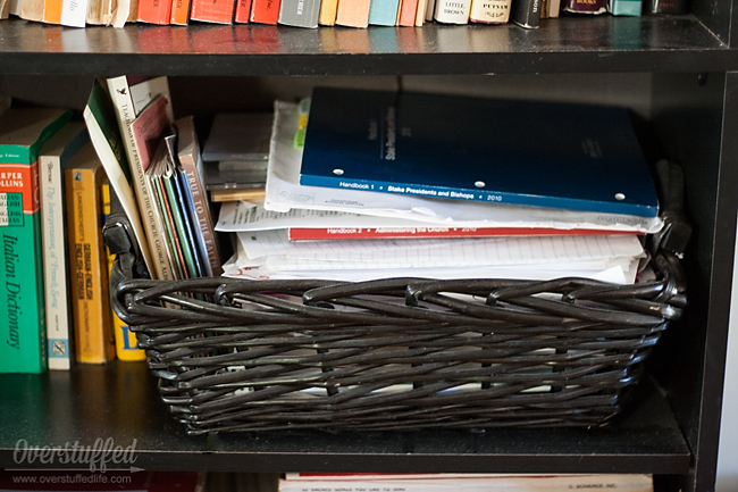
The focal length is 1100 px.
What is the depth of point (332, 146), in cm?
89.5
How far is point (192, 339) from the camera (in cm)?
82.0
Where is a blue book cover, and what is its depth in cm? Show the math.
Location: (477, 149)
Endpoints: (307, 132), (647, 166)
Span in the image = sqrt((647 - 307)**2 + (166 - 132)**2) = 342 px
True span ~ 28.1 cm
Distance = focal length * true span / span in the image = 1100 * 28.1 / 342 = 90.4 cm
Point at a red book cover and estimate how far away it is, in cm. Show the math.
Location: (434, 233)
Endpoints: (287, 233), (635, 233)
Span in the image = 635 - 287 = 348 px
True span ~ 26.9 cm
Distance = focal length * true span / span in the image = 1100 * 26.9 / 348 = 85.0 cm
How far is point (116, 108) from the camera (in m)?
0.83
